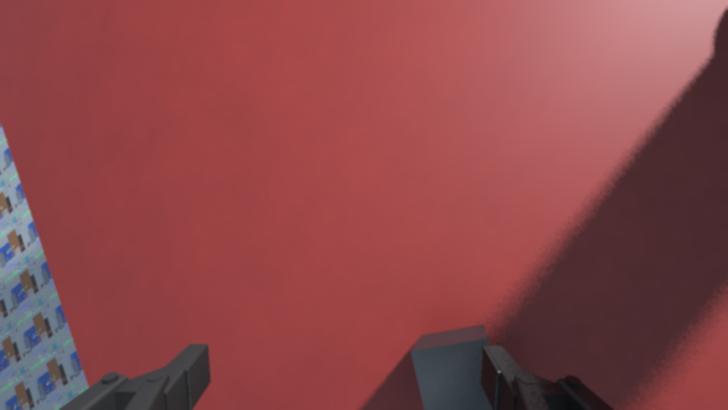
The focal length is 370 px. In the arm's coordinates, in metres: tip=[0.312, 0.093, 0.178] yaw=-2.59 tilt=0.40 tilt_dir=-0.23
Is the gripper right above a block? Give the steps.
Block: at (452, 369)
Going straight down, the gripper lands at: (397, 319)
Offset right in the image ≈ 0.038 m
Offset up in the image ≈ -0.016 m
Image right, in the arm's axes = (cos(yaw), sin(yaw)) = (cos(-2.59), sin(-2.59)) = (-0.852, -0.524)
Image up, in the arm's axes = (-sin(yaw), cos(yaw)) = (0.524, -0.852)
Move = offset right × image right + offset up × image up = 0.038 × (-0.852, -0.524) + (-0.016) × (0.524, -0.852) = (-0.041, -0.006) m
Goal = tip + move = (0.312, 0.093) + (-0.041, -0.006) = (0.271, 0.087) m
Length of the move = √((-0.041)² + (-0.006)²) = 0.041 m
Lined up (within 0.02 m)? 0.041 ≥ 0.02, so no
